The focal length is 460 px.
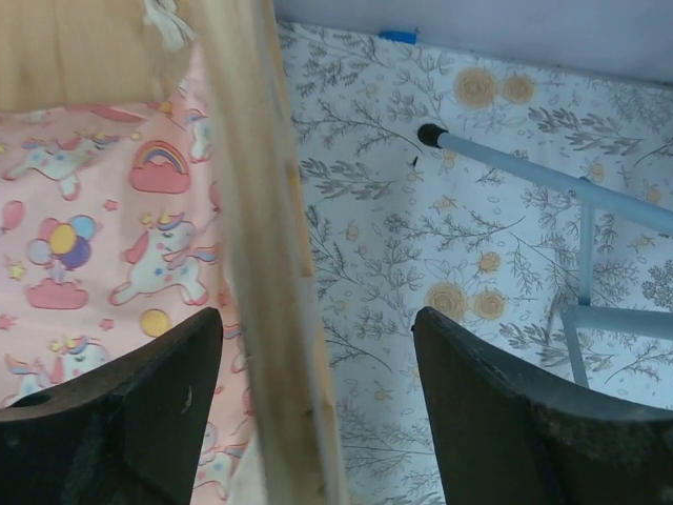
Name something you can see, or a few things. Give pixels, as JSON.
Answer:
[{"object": "side rail", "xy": [274, 242]}]

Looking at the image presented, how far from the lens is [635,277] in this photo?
1.406ft

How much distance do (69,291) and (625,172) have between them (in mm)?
463

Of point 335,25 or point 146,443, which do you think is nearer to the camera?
point 146,443

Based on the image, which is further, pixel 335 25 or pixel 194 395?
pixel 335 25

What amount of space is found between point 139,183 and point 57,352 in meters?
0.092

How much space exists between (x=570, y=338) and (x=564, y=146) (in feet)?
0.577

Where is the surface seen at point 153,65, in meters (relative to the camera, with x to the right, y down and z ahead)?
(-0.129, -0.131, 0.314)

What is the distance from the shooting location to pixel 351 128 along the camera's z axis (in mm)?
422

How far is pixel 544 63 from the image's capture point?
0.438 m

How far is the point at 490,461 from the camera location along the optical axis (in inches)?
3.26

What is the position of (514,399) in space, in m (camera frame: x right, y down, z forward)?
(0.028, 0.023, 0.073)

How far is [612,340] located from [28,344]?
1.505 ft

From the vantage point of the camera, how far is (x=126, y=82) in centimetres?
31.6

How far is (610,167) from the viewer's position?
0.431 m

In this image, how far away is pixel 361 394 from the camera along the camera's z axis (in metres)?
0.416

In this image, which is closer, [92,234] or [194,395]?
[194,395]

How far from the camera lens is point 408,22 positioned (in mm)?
412
